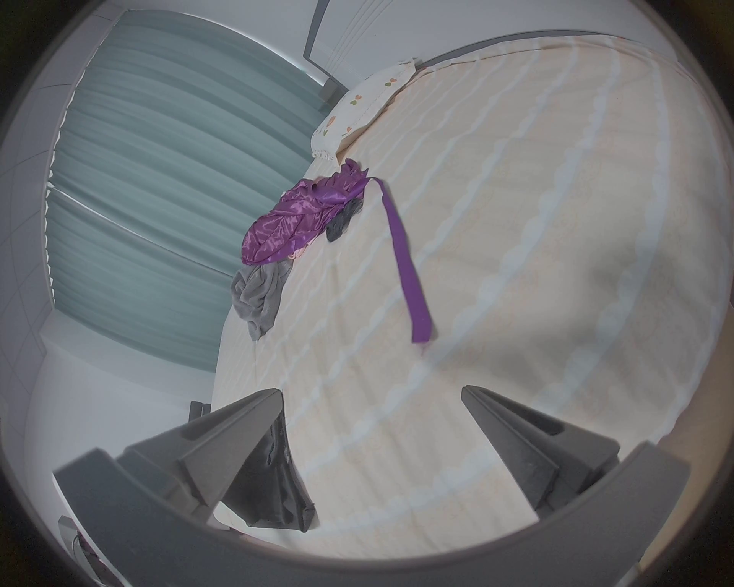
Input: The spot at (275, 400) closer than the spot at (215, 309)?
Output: yes
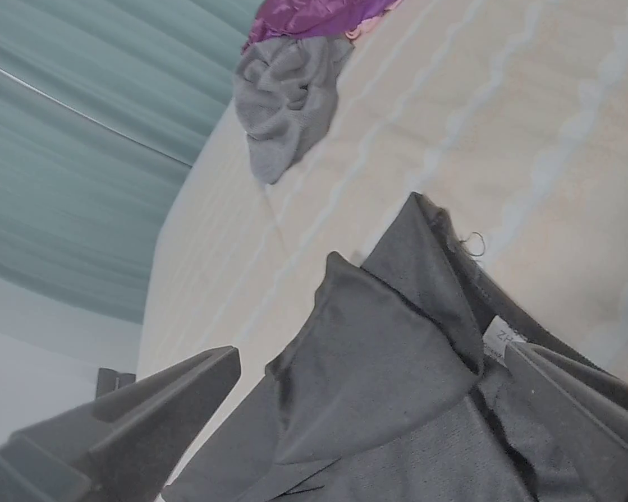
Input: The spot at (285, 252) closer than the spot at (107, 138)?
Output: yes
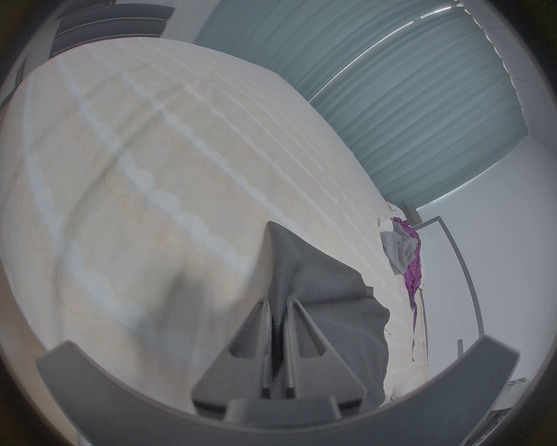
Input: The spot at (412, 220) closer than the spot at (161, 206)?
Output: no
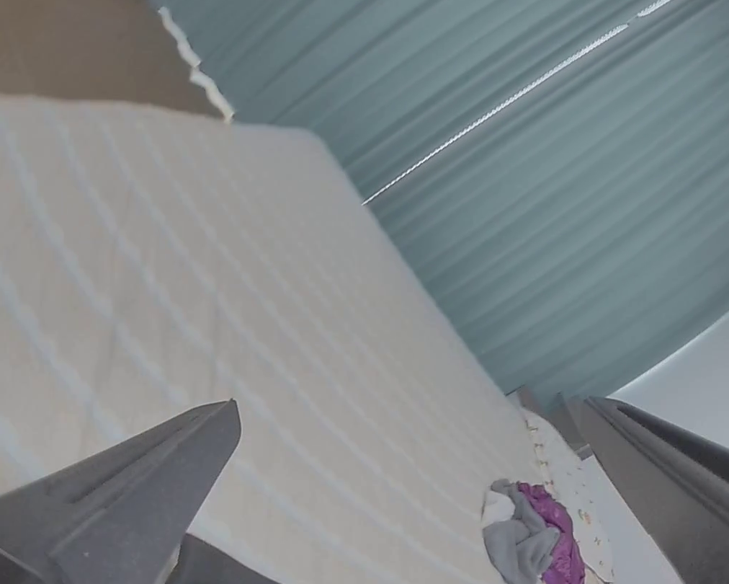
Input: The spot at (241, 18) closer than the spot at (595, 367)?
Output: yes
